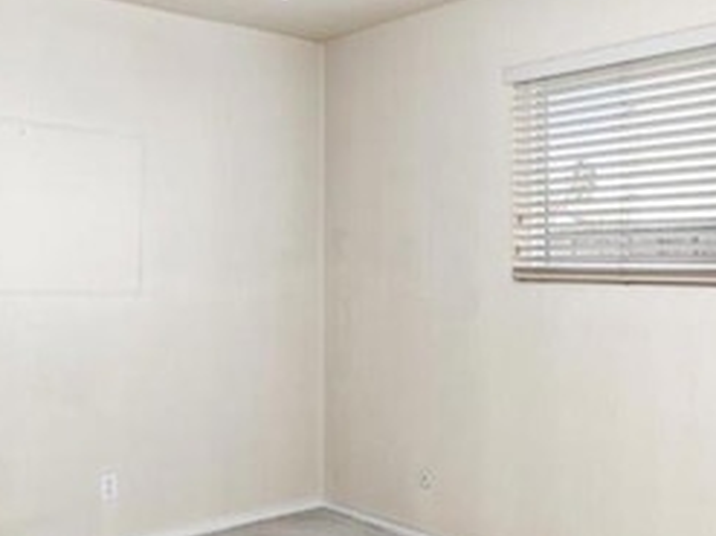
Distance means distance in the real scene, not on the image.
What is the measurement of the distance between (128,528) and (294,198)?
1.83 meters

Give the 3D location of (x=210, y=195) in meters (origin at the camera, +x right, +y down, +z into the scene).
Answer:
(-0.73, -0.36, 4.39)

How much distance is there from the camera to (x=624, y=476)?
332 centimetres

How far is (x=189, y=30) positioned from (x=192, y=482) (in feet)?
7.16

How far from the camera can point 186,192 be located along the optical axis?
4.31m

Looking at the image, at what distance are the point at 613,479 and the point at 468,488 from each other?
2.54 feet

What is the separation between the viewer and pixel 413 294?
167 inches

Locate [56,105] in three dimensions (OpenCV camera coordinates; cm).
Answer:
(-131, -71, 387)

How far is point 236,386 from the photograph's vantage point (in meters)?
4.48

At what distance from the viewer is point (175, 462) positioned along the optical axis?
14.0ft

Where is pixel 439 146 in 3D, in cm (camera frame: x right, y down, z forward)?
(37, -56, 409)

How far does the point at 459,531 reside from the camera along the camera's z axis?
3.99 m

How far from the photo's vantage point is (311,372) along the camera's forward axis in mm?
4763

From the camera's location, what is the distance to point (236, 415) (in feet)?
14.7

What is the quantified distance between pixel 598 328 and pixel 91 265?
2200mm

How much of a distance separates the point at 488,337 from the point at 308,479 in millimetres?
1473

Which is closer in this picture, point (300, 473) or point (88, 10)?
point (88, 10)

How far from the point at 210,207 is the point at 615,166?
1.97 meters

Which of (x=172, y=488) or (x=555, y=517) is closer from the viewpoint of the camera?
(x=555, y=517)

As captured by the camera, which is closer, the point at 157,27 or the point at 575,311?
the point at 575,311

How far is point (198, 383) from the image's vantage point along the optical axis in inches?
171
